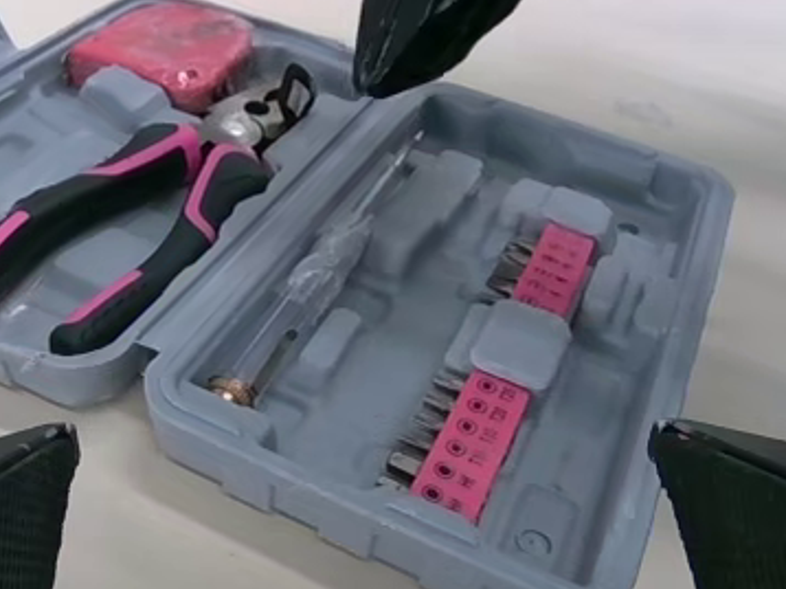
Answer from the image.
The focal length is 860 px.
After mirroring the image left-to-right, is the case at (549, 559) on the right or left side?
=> left
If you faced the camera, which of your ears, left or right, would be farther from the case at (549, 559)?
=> right
